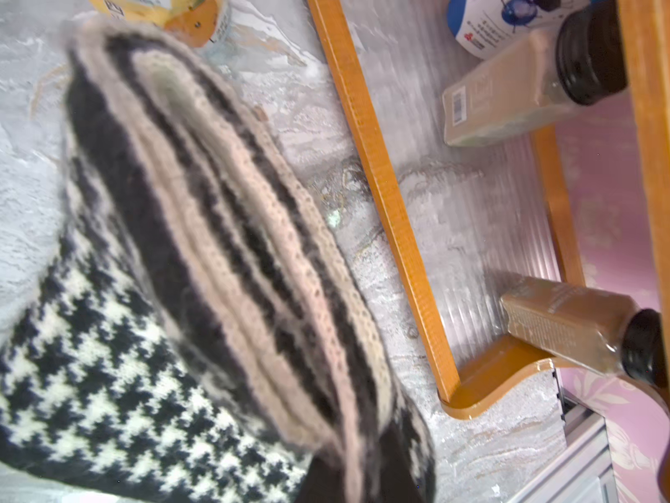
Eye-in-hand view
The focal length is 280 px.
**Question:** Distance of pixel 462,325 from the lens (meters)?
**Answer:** Approximately 0.259 meters

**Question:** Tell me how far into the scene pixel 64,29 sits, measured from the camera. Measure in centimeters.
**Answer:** Approximately 16.9 centimeters

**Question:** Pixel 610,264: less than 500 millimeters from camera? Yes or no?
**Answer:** Yes

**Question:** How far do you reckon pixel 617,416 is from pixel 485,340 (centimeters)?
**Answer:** Approximately 23.2 centimeters

